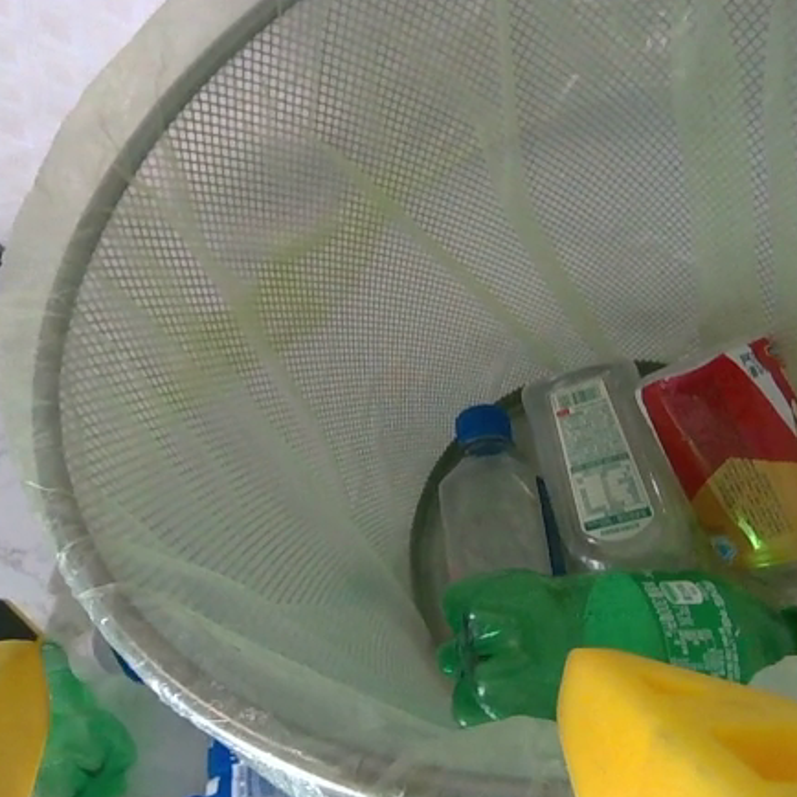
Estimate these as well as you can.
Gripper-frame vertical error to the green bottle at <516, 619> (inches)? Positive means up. -4.4
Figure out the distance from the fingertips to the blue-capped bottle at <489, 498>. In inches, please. 12.0
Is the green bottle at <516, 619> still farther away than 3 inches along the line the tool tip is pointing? yep
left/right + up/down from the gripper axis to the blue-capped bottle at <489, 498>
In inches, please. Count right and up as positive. +3.8, -5.2
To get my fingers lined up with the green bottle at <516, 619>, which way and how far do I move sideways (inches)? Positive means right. +3.1
